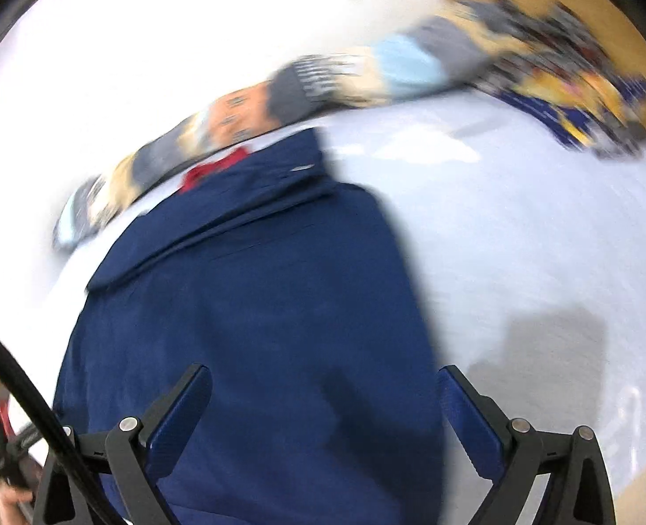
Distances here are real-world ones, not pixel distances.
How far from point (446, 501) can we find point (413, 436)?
5.0cm

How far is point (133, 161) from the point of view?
2.162 ft

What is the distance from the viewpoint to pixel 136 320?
0.889 feet

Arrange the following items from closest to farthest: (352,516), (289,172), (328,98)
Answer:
(352,516) → (289,172) → (328,98)

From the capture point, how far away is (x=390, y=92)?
0.499 metres

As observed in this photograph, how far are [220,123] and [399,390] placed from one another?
0.689 meters

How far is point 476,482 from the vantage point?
0.315ft

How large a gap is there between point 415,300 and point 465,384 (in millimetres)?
100

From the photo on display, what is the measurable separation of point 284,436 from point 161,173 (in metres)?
0.780

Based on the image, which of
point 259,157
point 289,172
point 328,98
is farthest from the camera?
point 328,98

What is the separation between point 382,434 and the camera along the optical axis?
12.7 centimetres

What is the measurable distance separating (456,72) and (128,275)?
0.739 m

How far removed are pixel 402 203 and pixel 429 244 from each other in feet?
0.212

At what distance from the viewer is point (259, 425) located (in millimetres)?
154

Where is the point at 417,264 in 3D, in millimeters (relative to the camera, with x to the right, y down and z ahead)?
(75, 1, 209)

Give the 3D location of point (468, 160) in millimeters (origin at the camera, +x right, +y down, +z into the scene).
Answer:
(178, -131, 285)

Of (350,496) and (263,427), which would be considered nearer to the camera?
(350,496)

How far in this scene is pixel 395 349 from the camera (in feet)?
0.527

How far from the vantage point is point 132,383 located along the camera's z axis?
209mm

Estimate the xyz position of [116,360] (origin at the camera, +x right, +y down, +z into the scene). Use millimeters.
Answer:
(-250, 111, 240)

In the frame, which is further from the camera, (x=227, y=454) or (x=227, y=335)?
(x=227, y=335)

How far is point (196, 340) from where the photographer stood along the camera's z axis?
21.7cm

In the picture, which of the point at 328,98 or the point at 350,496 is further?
the point at 328,98
